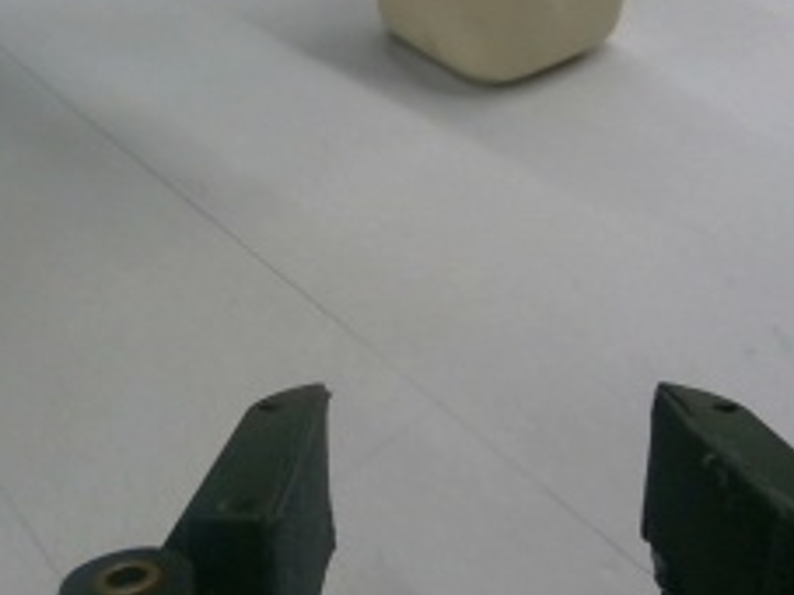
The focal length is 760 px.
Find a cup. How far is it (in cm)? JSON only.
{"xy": [505, 29], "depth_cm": 26.7}
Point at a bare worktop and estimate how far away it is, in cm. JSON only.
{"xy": [1, 334], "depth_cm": 20.6}
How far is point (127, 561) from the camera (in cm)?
7.0
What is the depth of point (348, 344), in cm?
20.4
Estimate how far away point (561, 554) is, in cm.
16.5
